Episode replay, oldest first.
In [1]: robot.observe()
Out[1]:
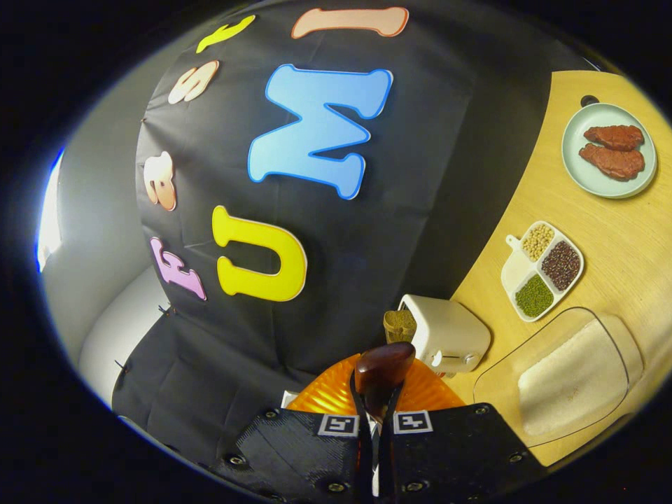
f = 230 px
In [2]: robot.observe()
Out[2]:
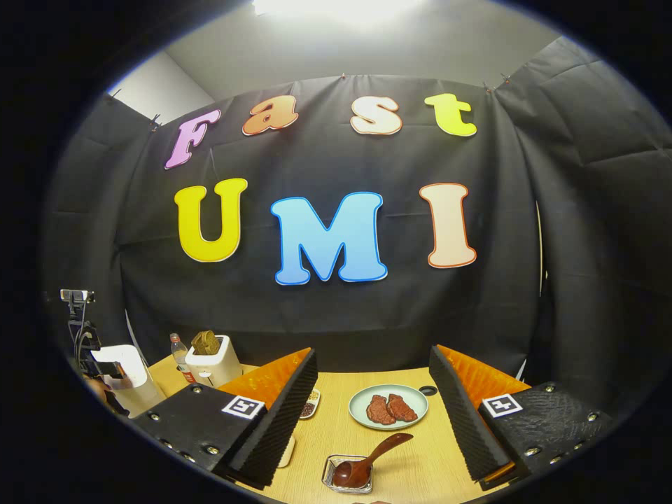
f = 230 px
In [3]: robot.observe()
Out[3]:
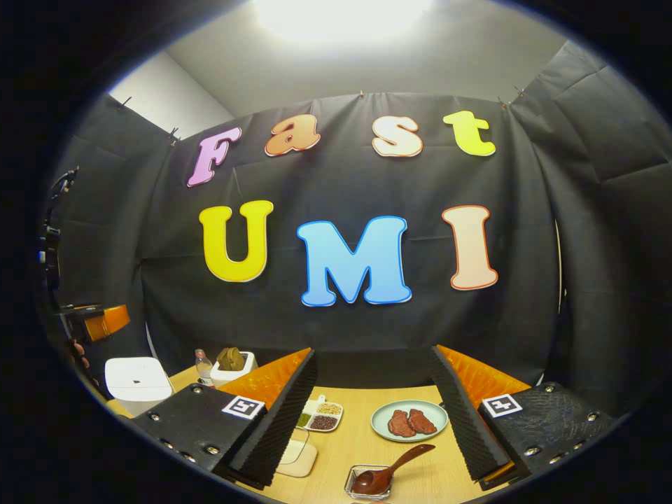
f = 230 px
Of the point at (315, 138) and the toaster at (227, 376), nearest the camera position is the toaster at (227, 376).
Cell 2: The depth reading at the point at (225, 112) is 722 millimetres.
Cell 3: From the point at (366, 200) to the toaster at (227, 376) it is 746 millimetres.
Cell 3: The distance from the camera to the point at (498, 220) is 613 millimetres.
